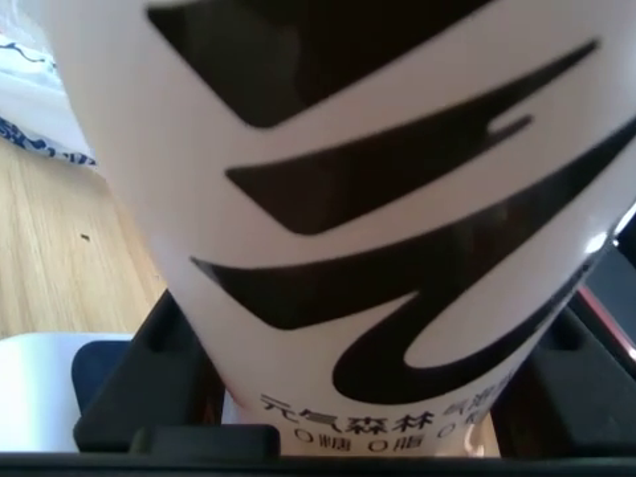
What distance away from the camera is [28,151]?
24.5 cm

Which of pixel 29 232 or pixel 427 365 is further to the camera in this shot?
pixel 29 232

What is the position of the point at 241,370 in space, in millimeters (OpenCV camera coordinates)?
(-13, 22, 73)

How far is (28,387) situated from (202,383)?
48 mm

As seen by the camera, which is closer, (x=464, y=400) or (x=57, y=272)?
(x=464, y=400)

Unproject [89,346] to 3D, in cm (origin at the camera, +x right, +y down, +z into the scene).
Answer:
(-5.8, 2.8, 11.0)

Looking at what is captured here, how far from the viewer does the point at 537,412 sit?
73 mm

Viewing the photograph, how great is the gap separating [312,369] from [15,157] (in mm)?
241

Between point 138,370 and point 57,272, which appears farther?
point 57,272

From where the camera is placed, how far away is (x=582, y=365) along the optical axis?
0.252ft

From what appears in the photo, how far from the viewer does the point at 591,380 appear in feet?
0.242

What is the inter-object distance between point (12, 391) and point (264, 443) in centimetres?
6.7

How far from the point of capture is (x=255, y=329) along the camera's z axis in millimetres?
63

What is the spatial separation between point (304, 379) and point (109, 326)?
18.9 centimetres

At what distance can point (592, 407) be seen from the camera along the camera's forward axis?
0.226 feet

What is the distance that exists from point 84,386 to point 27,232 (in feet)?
0.454

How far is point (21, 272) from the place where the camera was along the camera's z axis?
0.623ft

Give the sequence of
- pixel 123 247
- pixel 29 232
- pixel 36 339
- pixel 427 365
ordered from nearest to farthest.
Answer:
pixel 427 365
pixel 36 339
pixel 29 232
pixel 123 247

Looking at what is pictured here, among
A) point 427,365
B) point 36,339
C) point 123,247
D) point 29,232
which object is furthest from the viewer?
point 123,247

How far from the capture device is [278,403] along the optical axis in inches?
2.94

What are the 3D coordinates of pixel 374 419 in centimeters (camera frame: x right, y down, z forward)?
(0.9, 3.0, 7.1)

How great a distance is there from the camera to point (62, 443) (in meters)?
0.093
